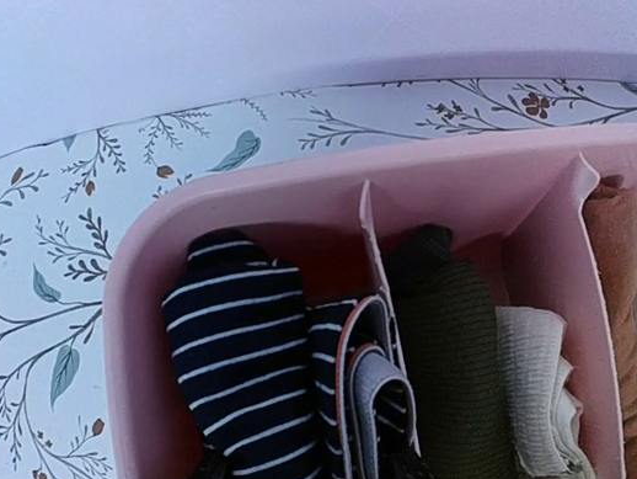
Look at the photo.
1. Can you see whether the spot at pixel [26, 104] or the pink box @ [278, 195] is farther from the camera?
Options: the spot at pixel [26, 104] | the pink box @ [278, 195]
the spot at pixel [26, 104]
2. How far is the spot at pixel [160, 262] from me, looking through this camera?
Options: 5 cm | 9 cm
9 cm
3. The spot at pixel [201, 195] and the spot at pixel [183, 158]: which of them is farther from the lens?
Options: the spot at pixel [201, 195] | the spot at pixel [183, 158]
the spot at pixel [183, 158]
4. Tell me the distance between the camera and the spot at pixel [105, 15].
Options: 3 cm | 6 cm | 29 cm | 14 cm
14 cm
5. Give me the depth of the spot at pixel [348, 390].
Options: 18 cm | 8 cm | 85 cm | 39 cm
8 cm
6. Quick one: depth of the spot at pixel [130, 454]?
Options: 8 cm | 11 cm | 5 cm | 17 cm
8 cm
